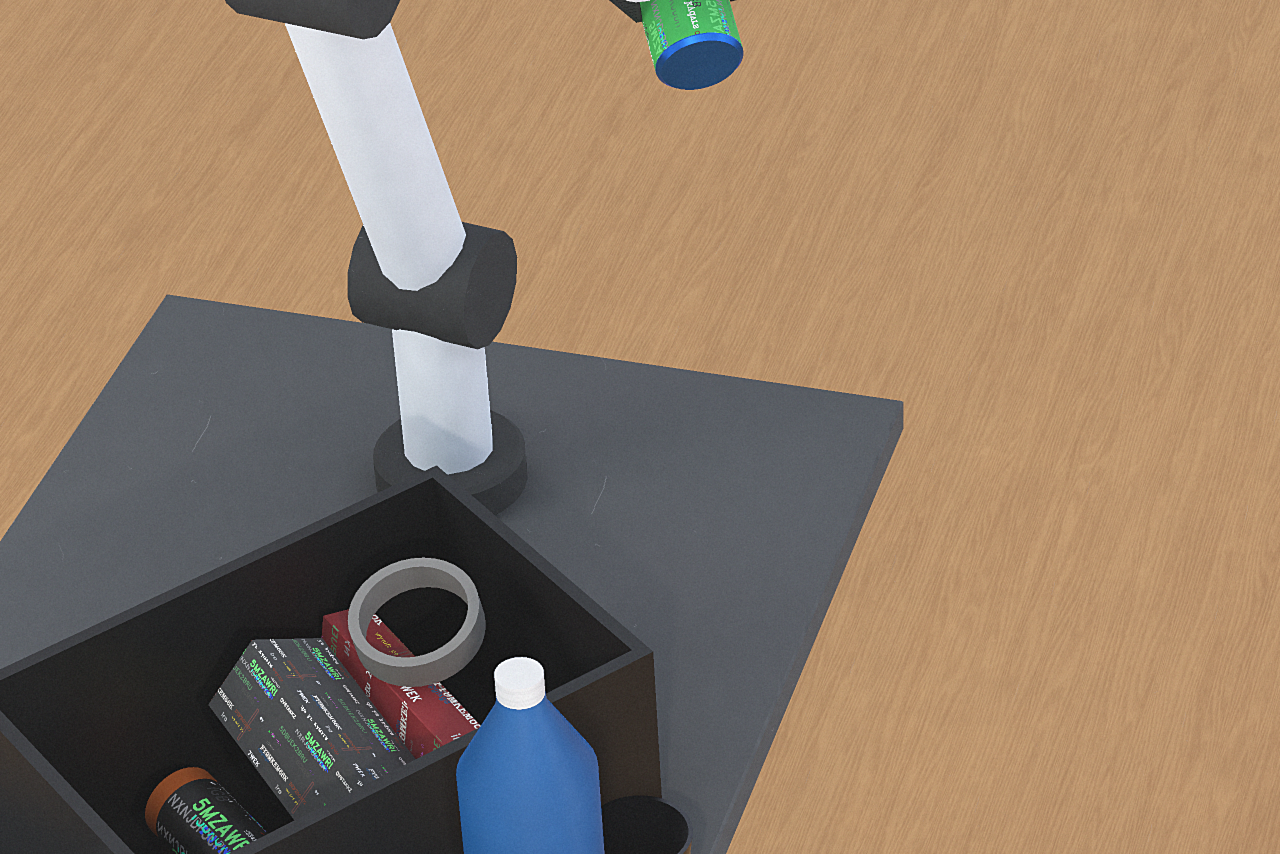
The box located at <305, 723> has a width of 0.1 metres.
